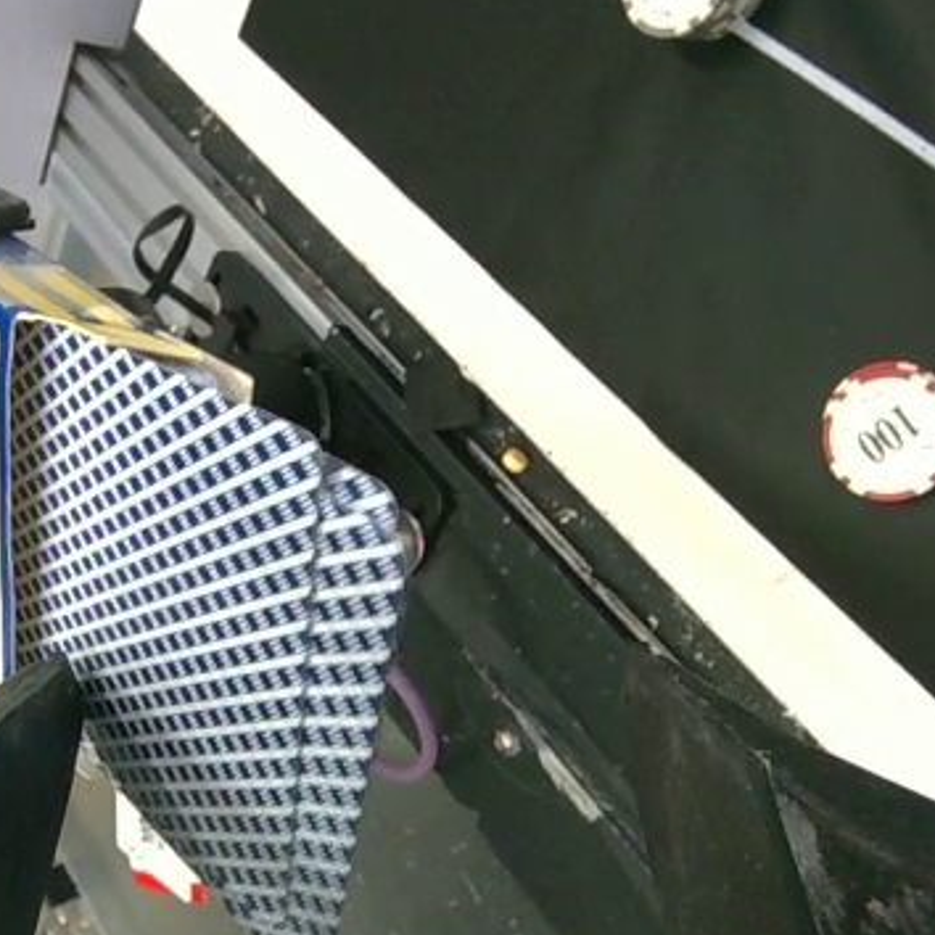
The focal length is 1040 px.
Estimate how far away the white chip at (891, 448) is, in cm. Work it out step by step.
Actual size ≈ 4.2 cm
Endpoints: (891, 360), (891, 500)
Size in pixels = 500 - 360 = 140 px
Depth = focal length × actual size / size in pixels = 1040 × 4.2 / 140 = 31.2 cm
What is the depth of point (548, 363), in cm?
40.7
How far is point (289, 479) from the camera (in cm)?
11.2
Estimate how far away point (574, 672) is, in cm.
42.1
